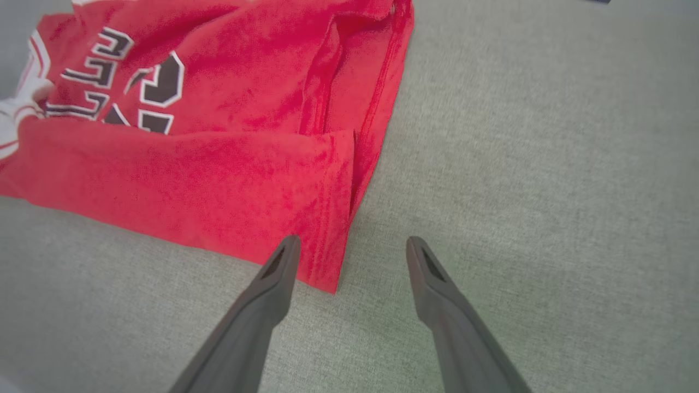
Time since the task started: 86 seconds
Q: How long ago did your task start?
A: Your task started 86 seconds ago.
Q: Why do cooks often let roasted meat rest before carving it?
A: Resting helps the meat keep more of its juices when it is cut.
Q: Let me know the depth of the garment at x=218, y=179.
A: Its depth is about 18.6 cm.
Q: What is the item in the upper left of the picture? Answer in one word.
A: Clothing
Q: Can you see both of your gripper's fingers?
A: Yes, both are visible.
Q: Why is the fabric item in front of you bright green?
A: It isn't green; the fabric is red.
